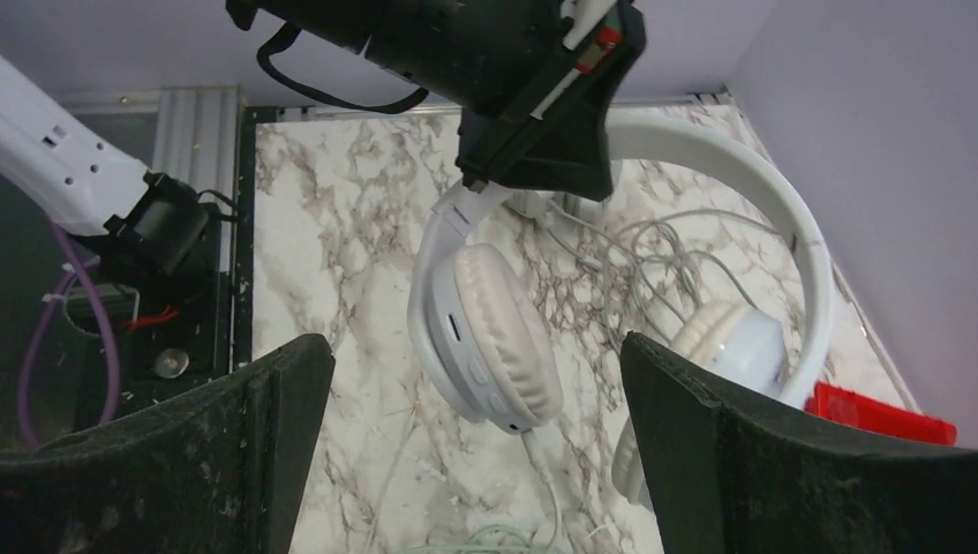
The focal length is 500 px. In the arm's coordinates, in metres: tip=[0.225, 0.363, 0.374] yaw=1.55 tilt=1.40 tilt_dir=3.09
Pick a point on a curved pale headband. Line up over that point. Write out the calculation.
Curved pale headband: pixel (646, 137)
Where the gripper would land: (423, 496)
Offset right in the picture ≈ 0.087 m
Offset up in the picture ≈ 0.127 m
Picture right, in the arm's axes = (cos(yaw), sin(yaw)) = (cos(1.55), sin(1.55)) = (0.021, 1.000)
Picture up, in the arm's axes = (-sin(yaw), cos(yaw)) = (-1.000, 0.021)
Move = offset right × picture right + offset up × picture up = 0.087 × (0.021, 1.000) + 0.127 × (-1.000, 0.021) = (-0.125, 0.090) m
Target = tip + move = (0.225, 0.363) + (-0.125, 0.090) = (0.100, 0.453) m
Distance to move = √((-0.125)² + 0.090²) = 0.154 m
Already lined up (within 0.02 m)? 0.154 ≥ 0.02, so no
